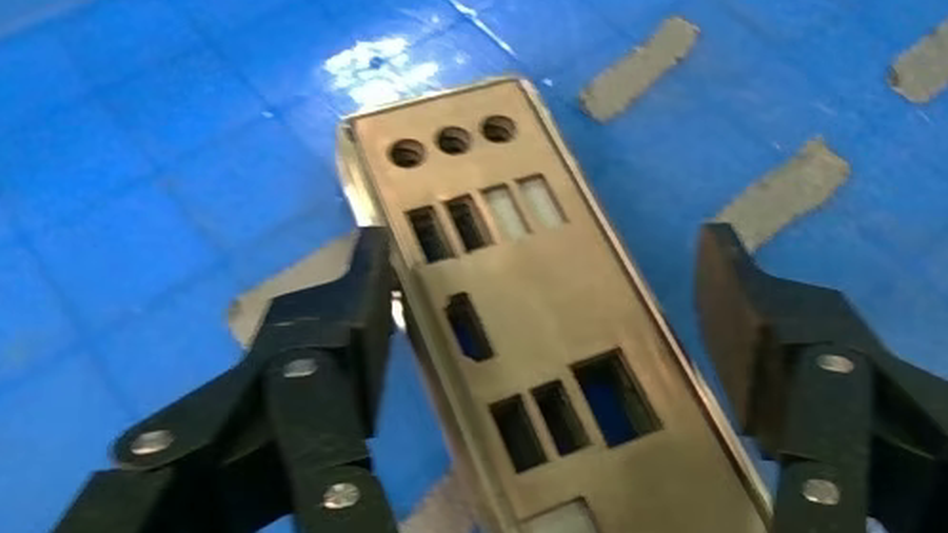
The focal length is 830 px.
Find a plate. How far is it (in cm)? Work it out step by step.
Pixel: (537, 351)
Edge pixels: (436, 411), (661, 312)
Apparent size = sqrt((661 - 436)**2 + (411 - 312)**2) = 246 px
Real size ~ 4.6 cm
Distance from the camera = focal length * real size / apparent size = 830 * 4.6 / 246 = 15.5 cm
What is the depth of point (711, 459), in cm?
14.2
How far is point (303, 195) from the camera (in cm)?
18.2
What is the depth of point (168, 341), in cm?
16.1
